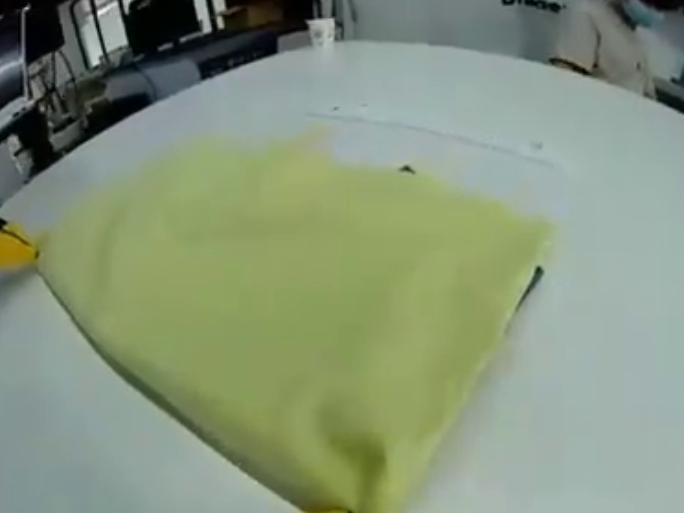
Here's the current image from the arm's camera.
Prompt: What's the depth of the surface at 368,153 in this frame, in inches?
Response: 13.2

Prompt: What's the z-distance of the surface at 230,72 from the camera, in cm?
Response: 82.5

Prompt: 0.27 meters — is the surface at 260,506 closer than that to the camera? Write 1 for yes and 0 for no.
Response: 1

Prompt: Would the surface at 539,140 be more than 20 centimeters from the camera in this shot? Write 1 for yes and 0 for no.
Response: 1

